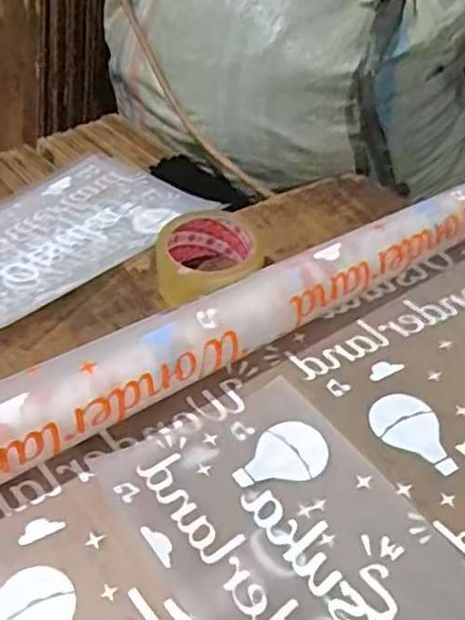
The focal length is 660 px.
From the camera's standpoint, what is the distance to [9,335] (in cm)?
54.7

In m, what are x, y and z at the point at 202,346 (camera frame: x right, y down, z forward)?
(-0.022, 0.028, 0.495)

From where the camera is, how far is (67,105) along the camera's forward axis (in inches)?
41.92

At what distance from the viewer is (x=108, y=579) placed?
401 millimetres

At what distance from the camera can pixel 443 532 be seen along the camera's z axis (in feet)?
1.424

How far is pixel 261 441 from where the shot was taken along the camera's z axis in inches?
18.99

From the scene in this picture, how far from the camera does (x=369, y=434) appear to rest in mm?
492

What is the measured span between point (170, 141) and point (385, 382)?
455 mm

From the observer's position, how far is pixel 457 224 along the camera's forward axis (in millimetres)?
627

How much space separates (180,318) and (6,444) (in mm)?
155

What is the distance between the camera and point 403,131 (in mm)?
756

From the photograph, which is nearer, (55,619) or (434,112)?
(55,619)

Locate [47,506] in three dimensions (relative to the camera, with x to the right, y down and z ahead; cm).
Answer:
(-12.7, 13.5, 43.7)

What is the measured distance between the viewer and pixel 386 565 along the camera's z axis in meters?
0.416

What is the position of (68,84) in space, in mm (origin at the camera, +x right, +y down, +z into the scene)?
(-251, -343, 1018)

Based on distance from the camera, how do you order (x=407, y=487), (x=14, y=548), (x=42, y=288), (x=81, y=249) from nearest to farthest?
1. (x=14, y=548)
2. (x=407, y=487)
3. (x=42, y=288)
4. (x=81, y=249)

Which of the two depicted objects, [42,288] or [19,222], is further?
[19,222]

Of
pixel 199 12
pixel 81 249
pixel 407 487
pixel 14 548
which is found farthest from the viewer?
pixel 199 12

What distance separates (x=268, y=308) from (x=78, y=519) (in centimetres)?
22.1

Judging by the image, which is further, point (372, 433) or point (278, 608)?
point (372, 433)

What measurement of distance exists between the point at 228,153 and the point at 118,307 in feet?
0.913

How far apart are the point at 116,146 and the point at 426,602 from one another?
659mm

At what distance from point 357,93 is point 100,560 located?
1.705 feet
